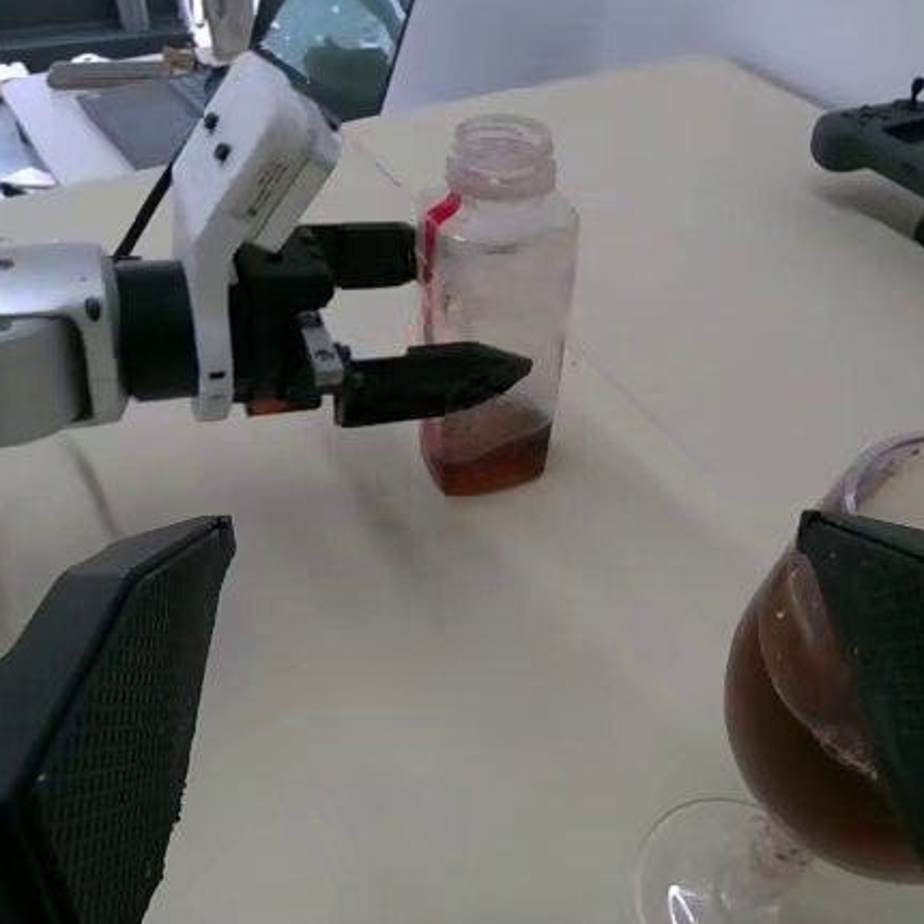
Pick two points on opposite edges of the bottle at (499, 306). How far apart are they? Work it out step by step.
True size ≈ 15.9 cm
Opposite edges: (499, 117), (499, 488)
Size in pixels = 488 − 117 = 371 px
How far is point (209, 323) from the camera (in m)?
0.285
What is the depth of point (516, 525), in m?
0.375
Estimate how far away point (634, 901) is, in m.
0.262
